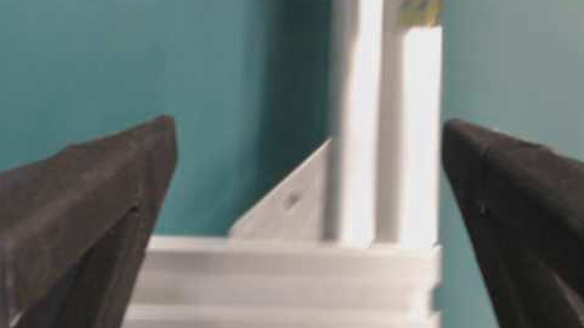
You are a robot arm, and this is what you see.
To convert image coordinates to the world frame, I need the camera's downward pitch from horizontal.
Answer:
Roughly 82 deg
